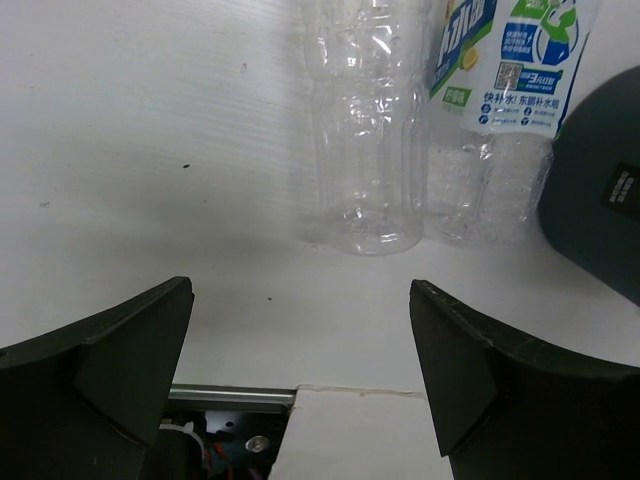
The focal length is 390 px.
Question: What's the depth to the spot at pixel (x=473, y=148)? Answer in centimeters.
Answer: 20.9 cm

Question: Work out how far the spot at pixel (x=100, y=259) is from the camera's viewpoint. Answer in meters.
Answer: 0.254 m

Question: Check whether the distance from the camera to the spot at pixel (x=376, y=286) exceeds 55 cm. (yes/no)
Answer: No

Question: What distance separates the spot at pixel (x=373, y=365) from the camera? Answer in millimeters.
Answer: 341 mm

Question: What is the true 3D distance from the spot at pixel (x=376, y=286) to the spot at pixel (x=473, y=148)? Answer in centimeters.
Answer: 13.4 cm

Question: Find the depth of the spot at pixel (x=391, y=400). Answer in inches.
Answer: 14.1 in

